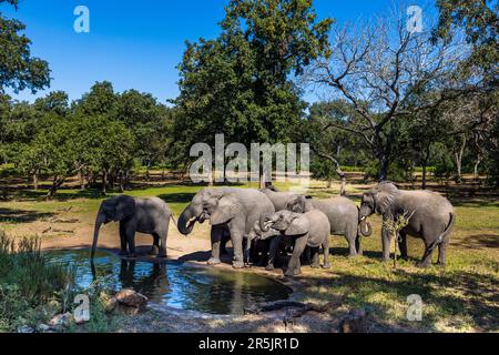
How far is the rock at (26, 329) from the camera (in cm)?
832.8
